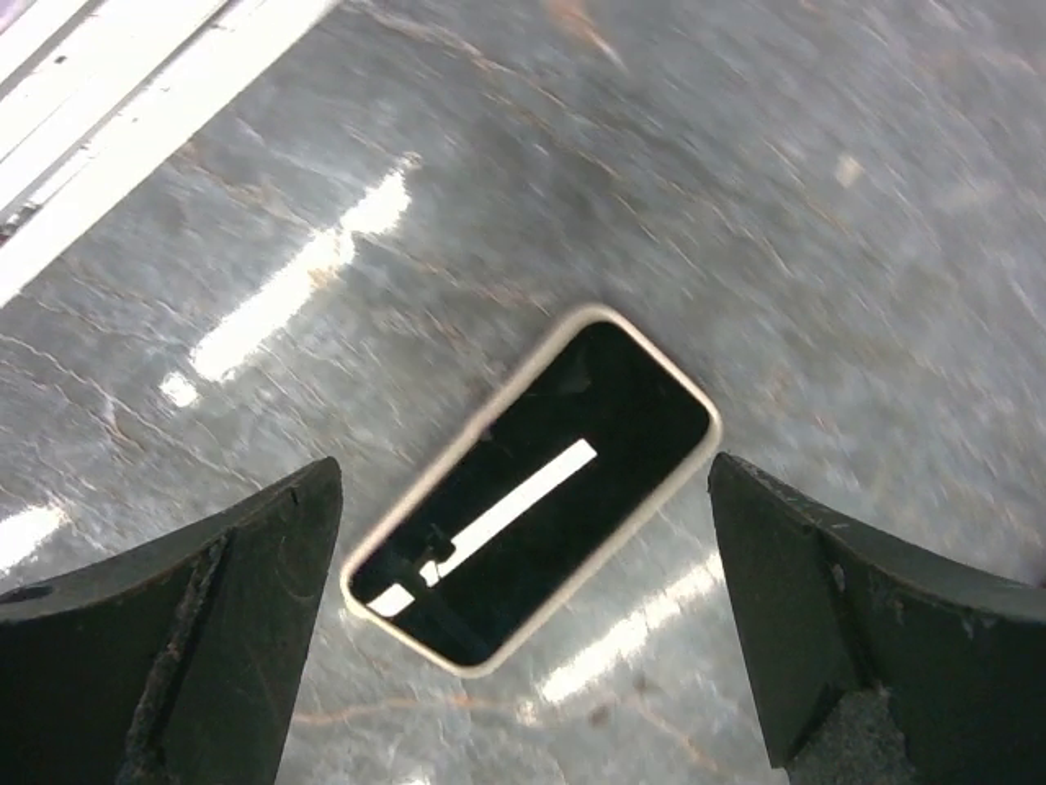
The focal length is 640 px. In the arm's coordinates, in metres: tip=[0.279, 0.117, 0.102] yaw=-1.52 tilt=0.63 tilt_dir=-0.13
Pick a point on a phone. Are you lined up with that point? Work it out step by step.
Phone: at (597, 429)
Going straight down, the gripper lands at: (495, 382)
Offset right in the image ≈ 0.037 m
Offset up in the image ≈ -0.017 m
Image right, in the arm's axes = (cos(yaw), sin(yaw)) = (cos(-1.52), sin(-1.52)) = (0.051, -0.999)
Image up, in the arm's axes = (-sin(yaw), cos(yaw)) = (0.999, 0.051)
Move = offset right · image right + offset up · image up = 0.037 · (0.051, -0.999) + (-0.017) · (0.999, 0.051) = (-0.015, -0.038) m
New position = tip + move = (0.279, 0.117) + (-0.015, -0.038) = (0.264, 0.079) m
Length of the move = √((-0.015)² + (-0.038)²) = 0.041 m
Lined up (within 0.02 m)? 0.041 ≥ 0.02, so no
